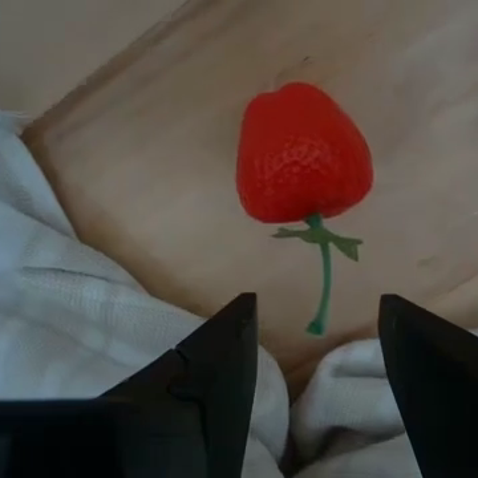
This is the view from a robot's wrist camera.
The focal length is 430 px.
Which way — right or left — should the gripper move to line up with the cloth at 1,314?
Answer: Left
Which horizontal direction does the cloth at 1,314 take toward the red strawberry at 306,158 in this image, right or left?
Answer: Right
